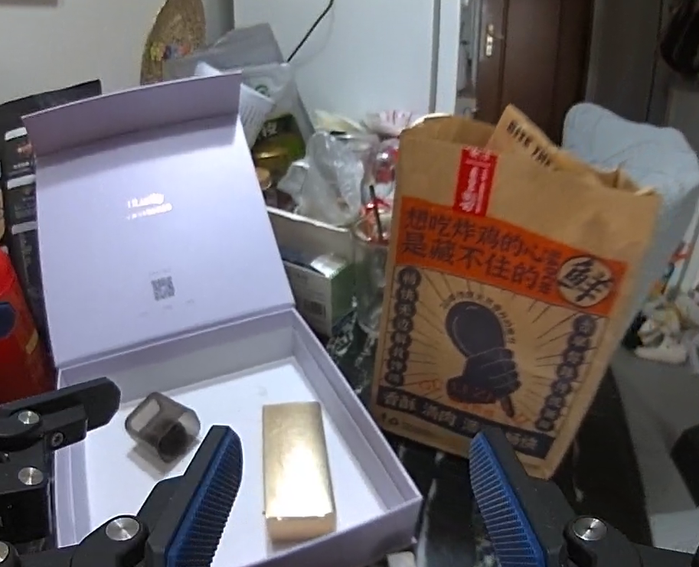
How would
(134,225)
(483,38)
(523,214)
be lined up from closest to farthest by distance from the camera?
(523,214) → (134,225) → (483,38)

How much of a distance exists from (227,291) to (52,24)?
55.0cm

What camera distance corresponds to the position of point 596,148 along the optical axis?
71.2 cm

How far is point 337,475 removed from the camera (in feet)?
1.085

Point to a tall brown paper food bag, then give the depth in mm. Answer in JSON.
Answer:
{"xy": [507, 292], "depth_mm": 272}

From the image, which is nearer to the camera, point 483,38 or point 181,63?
point 181,63

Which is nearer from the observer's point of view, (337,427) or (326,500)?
(326,500)

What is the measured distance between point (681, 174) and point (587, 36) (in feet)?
11.500

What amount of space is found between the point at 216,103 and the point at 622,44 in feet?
10.842

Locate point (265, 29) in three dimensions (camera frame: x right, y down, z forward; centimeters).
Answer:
(-10.8, -32.7, 53.8)

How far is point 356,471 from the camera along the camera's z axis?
0.335m

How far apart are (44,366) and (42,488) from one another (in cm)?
36.6

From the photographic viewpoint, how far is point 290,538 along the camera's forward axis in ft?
0.892

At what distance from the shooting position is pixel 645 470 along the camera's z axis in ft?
3.576

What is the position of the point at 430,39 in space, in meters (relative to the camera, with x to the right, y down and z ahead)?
(0.169, -0.521, 0.898)

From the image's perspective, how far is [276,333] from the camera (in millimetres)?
426

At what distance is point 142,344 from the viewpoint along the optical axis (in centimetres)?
37.3

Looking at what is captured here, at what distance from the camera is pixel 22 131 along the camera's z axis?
0.393 m
